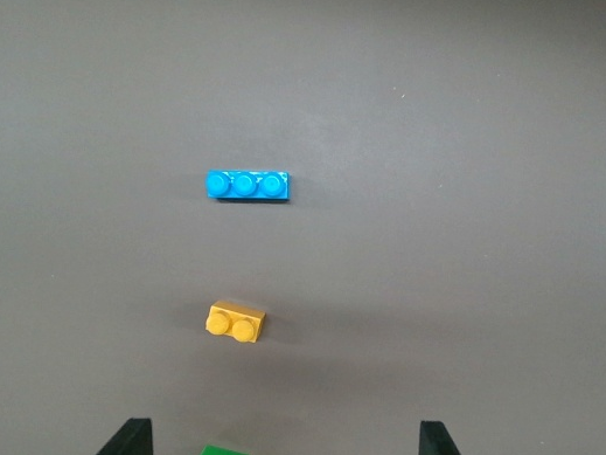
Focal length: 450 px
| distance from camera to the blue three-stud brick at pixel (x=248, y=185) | 52.1 centimetres. |
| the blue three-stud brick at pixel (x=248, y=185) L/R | Left. |
